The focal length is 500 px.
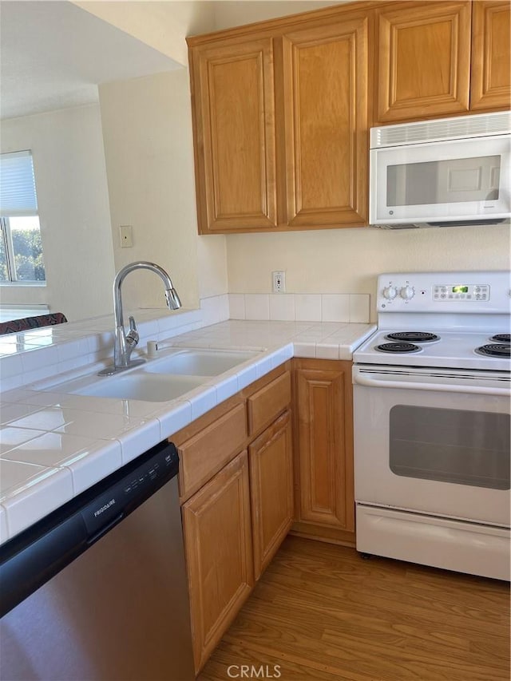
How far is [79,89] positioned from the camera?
257 centimetres

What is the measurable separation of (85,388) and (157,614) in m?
0.70

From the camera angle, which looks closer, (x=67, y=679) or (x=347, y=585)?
(x=67, y=679)

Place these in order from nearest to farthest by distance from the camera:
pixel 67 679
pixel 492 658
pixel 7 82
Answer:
pixel 67 679, pixel 492 658, pixel 7 82

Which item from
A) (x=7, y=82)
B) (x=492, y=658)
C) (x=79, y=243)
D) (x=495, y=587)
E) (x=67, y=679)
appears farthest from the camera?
(x=79, y=243)

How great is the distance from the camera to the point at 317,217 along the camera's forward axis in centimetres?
221

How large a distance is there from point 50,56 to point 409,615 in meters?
2.57

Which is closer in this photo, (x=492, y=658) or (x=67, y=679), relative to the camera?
(x=67, y=679)

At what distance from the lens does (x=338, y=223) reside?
2.19 m

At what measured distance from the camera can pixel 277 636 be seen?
5.56 feet

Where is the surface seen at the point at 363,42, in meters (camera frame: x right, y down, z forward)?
(0.43, -1.19, 2.00)

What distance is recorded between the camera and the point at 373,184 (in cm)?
201

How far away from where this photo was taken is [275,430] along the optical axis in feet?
6.29

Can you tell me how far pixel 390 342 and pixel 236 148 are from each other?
3.69 feet

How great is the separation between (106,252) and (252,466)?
1.96 meters

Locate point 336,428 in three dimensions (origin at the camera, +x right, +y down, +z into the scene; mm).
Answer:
(332, 360, 2049)

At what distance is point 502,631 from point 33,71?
2.90m

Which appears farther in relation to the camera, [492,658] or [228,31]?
[228,31]

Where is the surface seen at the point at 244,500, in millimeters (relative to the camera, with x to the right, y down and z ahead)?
(-37, 544, 1706)

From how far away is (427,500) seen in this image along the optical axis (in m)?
1.91

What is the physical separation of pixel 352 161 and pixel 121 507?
1.67 meters

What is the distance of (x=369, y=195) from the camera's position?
2062 mm

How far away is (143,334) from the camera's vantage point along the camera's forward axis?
6.90 feet
